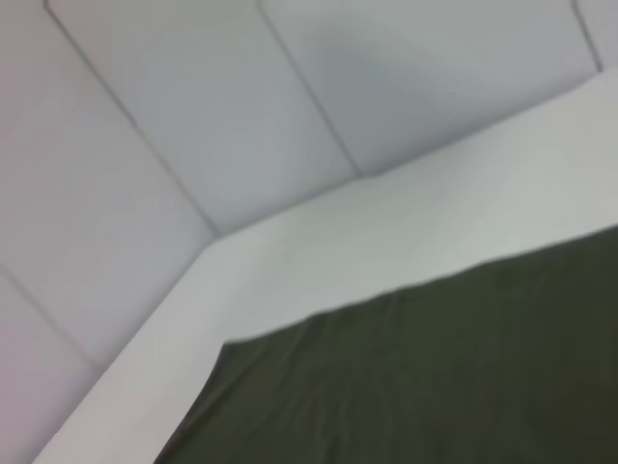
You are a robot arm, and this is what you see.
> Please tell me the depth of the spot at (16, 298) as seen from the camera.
approx. 89.4 centimetres
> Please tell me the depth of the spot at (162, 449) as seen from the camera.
approx. 64.6 centimetres
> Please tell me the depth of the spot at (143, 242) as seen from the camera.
approx. 109.6 centimetres
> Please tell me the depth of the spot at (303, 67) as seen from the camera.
approx. 93.3 centimetres
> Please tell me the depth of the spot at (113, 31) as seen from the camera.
approx. 101.7 centimetres
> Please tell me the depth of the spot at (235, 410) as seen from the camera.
approx. 62.6 centimetres
